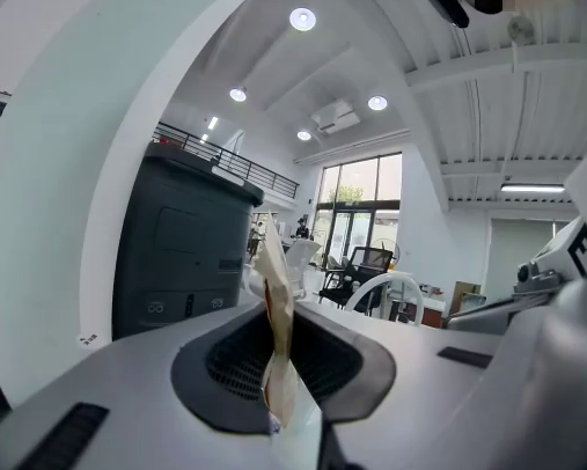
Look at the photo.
depth at pixel (247, 139) (feet): 17.7
pixel (247, 139) to pixel (182, 248) straight line (feet): 20.0
distance camera to pixel (279, 130) (feet): 19.4
Euclidean pixel (247, 98)–pixel (427, 139) (feet): 18.7
direct distance pixel (279, 130)–pixel (309, 112) (feet): 4.6
depth at pixel (427, 139) (feet): 5.4
